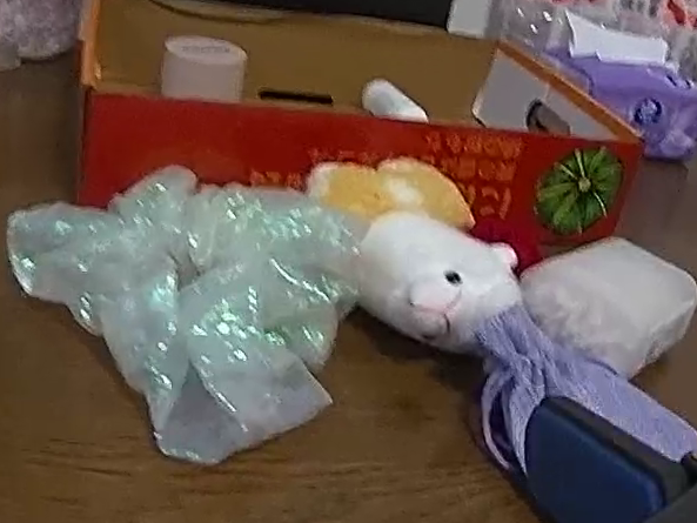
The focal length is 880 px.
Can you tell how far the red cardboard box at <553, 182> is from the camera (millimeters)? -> About 496 millimeters from the camera.
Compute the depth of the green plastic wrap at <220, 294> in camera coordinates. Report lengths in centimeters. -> Looks like 31.8 centimeters.
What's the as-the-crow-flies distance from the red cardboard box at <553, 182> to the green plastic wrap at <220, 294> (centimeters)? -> approx 26.3 centimeters
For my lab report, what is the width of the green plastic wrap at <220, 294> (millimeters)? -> Looks like 136 millimeters.
